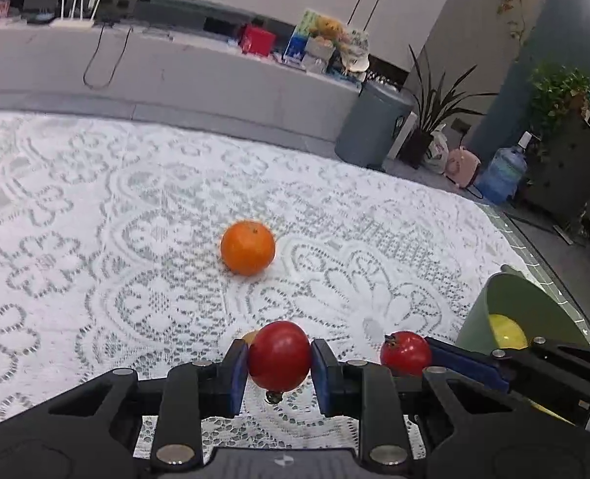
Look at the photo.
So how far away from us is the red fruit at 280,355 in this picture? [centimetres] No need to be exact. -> 14
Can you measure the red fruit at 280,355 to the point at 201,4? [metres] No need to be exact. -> 1.84
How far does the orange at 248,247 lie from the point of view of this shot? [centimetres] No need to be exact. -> 28
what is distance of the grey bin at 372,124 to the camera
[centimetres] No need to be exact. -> 160
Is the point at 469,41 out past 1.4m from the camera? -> yes
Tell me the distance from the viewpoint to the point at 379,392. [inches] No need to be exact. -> 3
